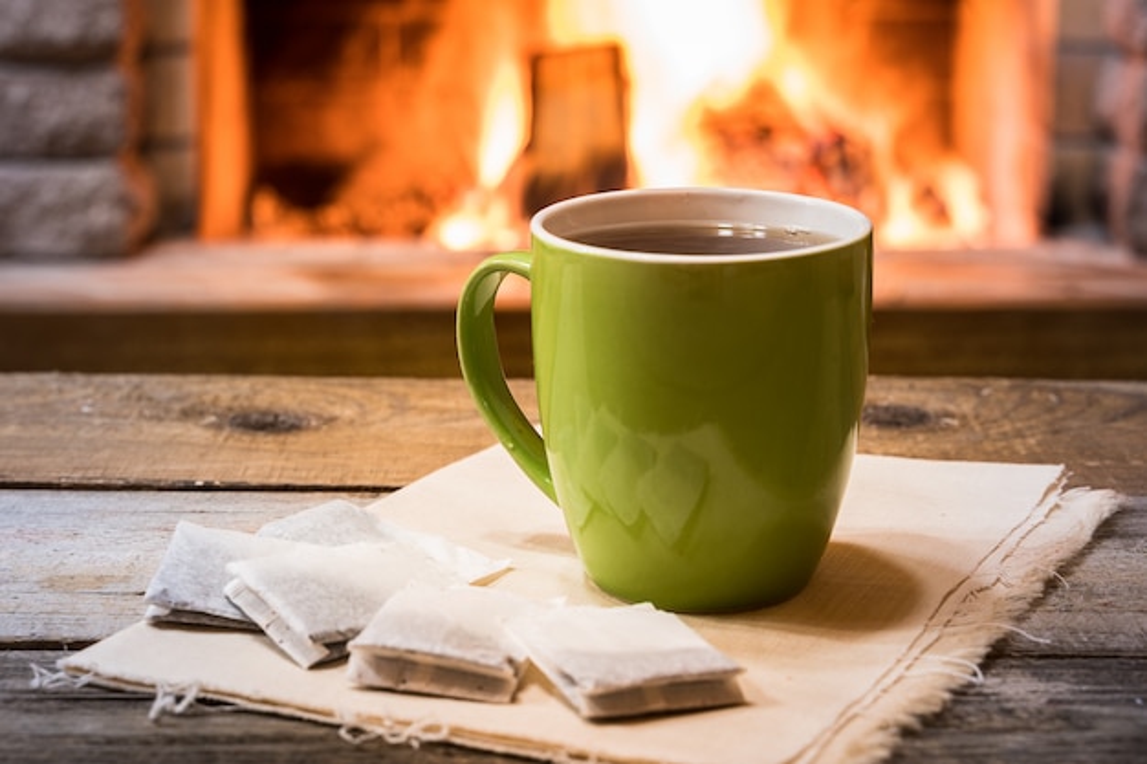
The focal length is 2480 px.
Distance of the paper tea bag at (378, 530) from the lens?
A) 1292 mm
B) 5414 mm
C) 631 mm
D) 2644 mm
Answer: C) 631 mm
What's the z-distance of the green mug from the camera?
A) 167 mm
B) 310 mm
C) 576 mm
Answer: C) 576 mm
How far back from the lens is the white mug rim?
A) 631 mm
B) 309 mm
Answer: A) 631 mm
From this vantage point, how far off is the point at (1078, 526)?
A) 647 mm
B) 323 mm
C) 1297 mm
Answer: A) 647 mm
